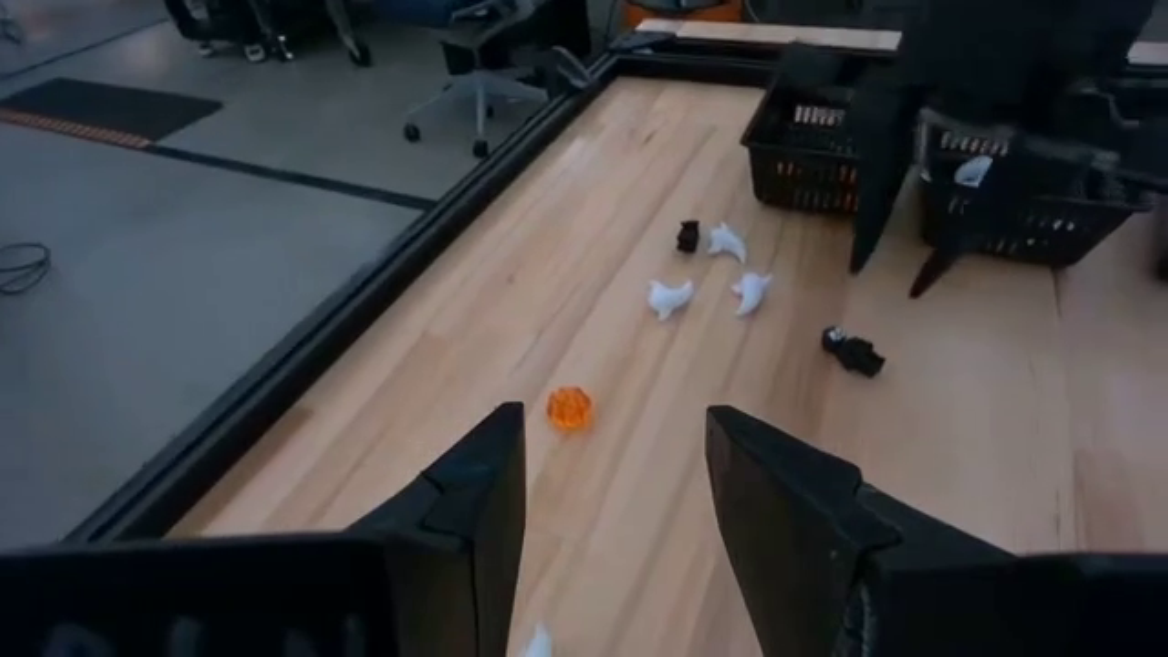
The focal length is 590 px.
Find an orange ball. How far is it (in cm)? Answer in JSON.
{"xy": [570, 404], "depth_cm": 30.9}
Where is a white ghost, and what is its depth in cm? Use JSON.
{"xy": [667, 298], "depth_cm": 36.2}
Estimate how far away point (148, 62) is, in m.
3.61
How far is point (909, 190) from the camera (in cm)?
43.5
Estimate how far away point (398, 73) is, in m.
3.13
